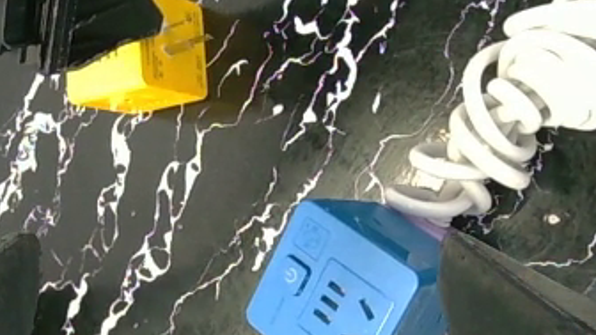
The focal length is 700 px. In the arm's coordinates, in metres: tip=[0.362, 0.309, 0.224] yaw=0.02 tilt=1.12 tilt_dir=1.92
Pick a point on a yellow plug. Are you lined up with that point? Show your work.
Yellow plug: at (153, 73)
Where the gripper would land if it went straight down: (494, 254)
Offset right in the picture ≈ -0.163 m
Offset up in the picture ≈ 0.100 m
Picture right, in the arm's axes = (cos(yaw), sin(yaw)) = (cos(0.02), sin(0.02)) = (1.000, 0.020)
Picture up, in the arm's axes = (-sin(yaw), cos(yaw)) = (-0.020, 1.000)
Move = offset right · picture right + offset up · picture up = -0.163 · (1.000, 0.020) + 0.100 · (-0.020, 1.000) = (-0.165, 0.097) m
Goal = tip + move = (0.362, 0.309) + (-0.165, 0.097) = (0.197, 0.406) m
Length of the move = √((-0.165)² + 0.097²) = 0.191 m
Lined up (within 0.02 m)? 0.191 ≥ 0.02, so no
